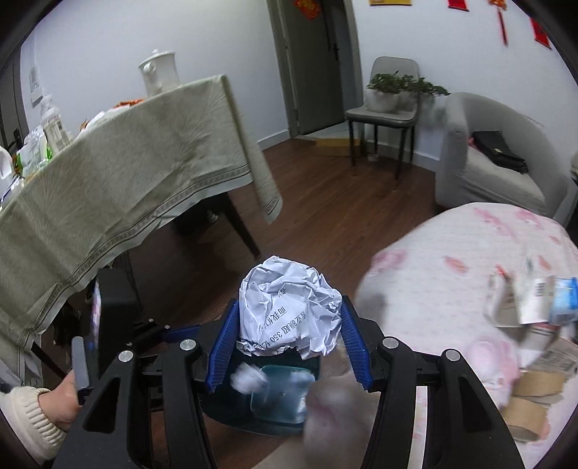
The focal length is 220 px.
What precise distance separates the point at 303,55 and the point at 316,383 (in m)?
2.582

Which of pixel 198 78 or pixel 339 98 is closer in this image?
pixel 198 78

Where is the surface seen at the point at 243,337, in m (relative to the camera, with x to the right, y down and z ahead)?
(-0.022, 0.046, 0.100)

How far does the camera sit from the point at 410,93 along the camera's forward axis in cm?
99.1

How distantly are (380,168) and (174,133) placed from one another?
139.6cm

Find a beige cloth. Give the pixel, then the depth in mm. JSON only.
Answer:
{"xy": [108, 180], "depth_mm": 323}

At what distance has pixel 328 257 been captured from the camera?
91.0 centimetres

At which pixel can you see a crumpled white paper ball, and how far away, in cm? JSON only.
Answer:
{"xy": [291, 314], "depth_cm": 9.6}

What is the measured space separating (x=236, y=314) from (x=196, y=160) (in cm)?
45.6

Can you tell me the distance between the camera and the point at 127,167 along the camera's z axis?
1.121ft

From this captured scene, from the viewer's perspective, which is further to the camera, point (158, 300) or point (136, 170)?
point (158, 300)

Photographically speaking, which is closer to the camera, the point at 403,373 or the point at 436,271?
the point at 403,373

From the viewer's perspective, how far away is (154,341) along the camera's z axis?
20.6cm

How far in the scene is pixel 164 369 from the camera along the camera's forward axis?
0.188 ft

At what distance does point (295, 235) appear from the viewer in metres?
1.041

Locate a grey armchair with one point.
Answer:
(488, 152)

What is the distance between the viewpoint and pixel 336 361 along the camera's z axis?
1.978 feet

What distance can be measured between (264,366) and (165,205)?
1.746 feet

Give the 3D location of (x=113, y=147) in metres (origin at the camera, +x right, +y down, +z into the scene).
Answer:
(-0.343, -0.187, 0.302)

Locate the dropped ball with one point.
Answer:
(244,377)

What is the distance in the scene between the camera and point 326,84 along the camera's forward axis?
82.08 inches
